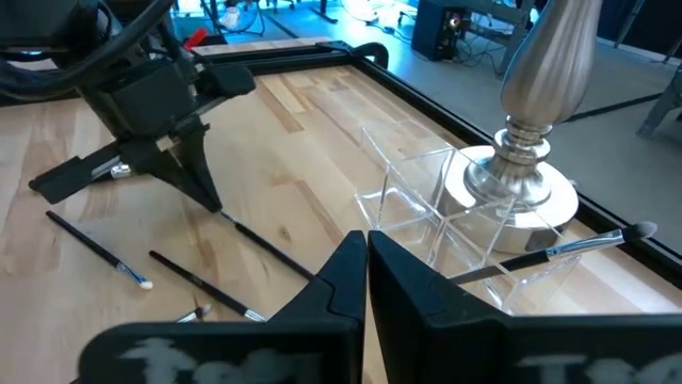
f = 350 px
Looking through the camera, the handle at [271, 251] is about 11.6 in away.
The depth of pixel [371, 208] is 13.7 in.
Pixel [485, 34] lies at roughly 122.4 in from the camera.
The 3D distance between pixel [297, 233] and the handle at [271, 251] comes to 1.3 in.
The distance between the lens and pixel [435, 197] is 13.9 in.
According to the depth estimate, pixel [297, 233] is 12.5 in from the camera.
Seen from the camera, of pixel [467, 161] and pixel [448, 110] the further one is pixel [448, 110].
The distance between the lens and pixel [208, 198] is 12.5 in.
